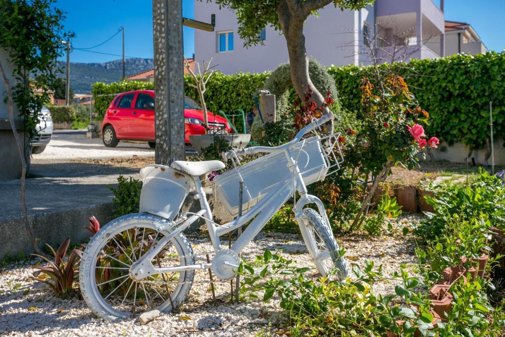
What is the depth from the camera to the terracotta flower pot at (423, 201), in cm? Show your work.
Edge pixels: (421, 189), (421, 212)
Real size across the line of sight ≈ 27.6 cm
Size in pixels = 212 − 189 = 23 px
Focal length ≈ 490 px
Distance from the camera = focal length × real size / size in pixels = 490 × 27.6 / 23 = 588.0 cm
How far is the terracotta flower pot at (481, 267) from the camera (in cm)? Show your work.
Edge pixels: (486, 254), (480, 277)
Real size across the line of sight ≈ 14.9 cm
Size in pixels = √((486 − 480)² + (277 − 254)²) = 24 px
Distance from the camera = focal length × real size / size in pixels = 490 × 14.9 / 24 = 304.2 cm
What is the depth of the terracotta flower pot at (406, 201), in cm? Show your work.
Edge pixels: (406, 186), (406, 211)
Real size across the line of sight ≈ 31.9 cm
Size in pixels = 211 − 186 = 25 px
Distance from the camera = focal length × real size / size in pixels = 490 × 31.9 / 25 = 625.2 cm
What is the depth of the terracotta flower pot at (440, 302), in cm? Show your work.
Edge pixels: (435, 284), (444, 320)
Real size across the line of sight ≈ 17.6 cm
Size in pixels = √((444 − 435)² + (320 − 284)²) = 37 px
Distance from the camera = focal length × real size / size in pixels = 490 × 17.6 / 37 = 233.1 cm
